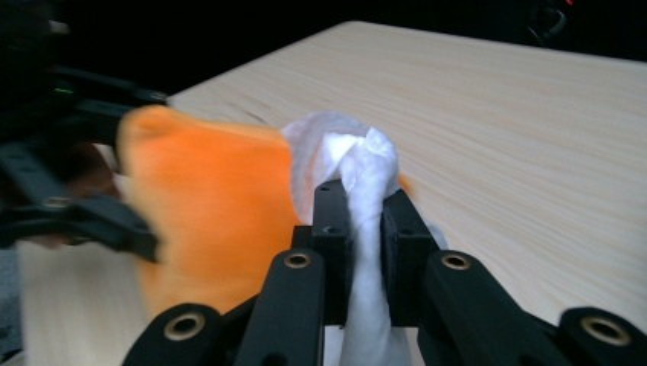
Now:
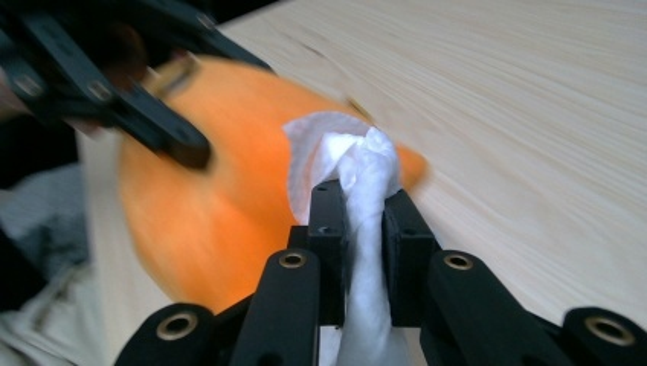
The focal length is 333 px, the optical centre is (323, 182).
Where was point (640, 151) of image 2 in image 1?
[529, 191]
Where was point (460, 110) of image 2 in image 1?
hidden
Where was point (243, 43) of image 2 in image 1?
[191, 112]
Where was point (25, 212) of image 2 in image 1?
out of view
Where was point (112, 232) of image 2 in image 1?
[49, 317]
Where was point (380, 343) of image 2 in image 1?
moved
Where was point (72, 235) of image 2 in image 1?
[6, 322]
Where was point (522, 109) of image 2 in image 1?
[437, 160]
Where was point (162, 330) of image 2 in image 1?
on the gripper
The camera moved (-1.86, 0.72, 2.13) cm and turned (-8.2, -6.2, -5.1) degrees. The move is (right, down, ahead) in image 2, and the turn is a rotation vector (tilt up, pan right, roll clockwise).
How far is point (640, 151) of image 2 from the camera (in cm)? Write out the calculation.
Same point in image 1: (529, 191)
Lens distortion: small
Corrected for the turn = (529, 191) rotated by (8.2, 6.2, 5.1) degrees = (584, 164)
Disparity in x = 584 − 640 = -56 px
Pixels from centre = 584 − 323 = 261 px
Depth = (focal length × move right − pixels from centre × move ahead) ÷ disparity = (333 × (-1.86) − 261 × 2.13) ÷ (-56) = (-619.38 − 555.93) ÷ (-56) = -1175.31 ÷ (-56) = 21.0 cm
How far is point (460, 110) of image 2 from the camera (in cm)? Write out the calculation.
Same point in image 1: hidden, so can't triangulate
Estimated depth ≈ 26.5 cm
